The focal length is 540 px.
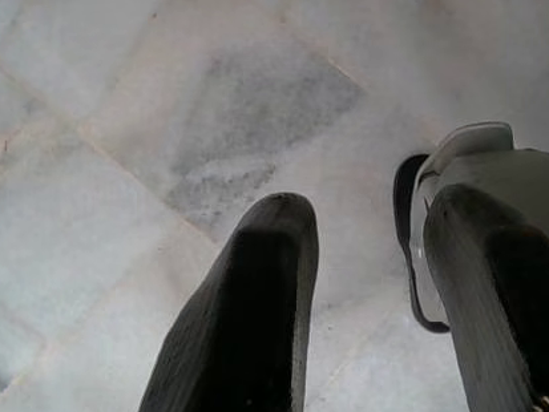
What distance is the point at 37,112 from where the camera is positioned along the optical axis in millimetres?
703

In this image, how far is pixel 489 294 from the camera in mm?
67

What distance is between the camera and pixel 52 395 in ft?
2.42

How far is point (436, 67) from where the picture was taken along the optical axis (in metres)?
0.60

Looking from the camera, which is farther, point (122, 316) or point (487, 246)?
point (122, 316)

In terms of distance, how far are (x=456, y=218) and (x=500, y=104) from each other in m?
0.57

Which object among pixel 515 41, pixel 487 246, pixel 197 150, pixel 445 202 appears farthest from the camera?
pixel 197 150

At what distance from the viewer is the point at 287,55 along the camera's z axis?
0.63 metres

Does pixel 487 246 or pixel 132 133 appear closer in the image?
pixel 487 246

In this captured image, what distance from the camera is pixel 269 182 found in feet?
2.14

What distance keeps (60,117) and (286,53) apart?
29.5 centimetres

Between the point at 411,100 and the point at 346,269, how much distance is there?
213 millimetres

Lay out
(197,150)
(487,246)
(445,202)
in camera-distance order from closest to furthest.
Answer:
(487,246) < (445,202) < (197,150)

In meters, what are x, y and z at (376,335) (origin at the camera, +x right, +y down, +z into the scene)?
(0.123, 0.155, 0.647)

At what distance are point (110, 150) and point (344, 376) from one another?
1.304 ft

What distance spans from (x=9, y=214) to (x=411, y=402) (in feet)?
1.81

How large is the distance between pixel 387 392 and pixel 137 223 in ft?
1.21

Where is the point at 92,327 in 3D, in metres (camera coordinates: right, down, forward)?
(-0.227, 0.152, 0.719)

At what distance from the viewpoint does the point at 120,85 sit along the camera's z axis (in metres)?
0.68

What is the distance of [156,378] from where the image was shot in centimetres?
6.7

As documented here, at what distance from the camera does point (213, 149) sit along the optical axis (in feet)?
2.17

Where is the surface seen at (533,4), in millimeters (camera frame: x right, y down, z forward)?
(295, -230, 577)

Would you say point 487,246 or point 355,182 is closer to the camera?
point 487,246
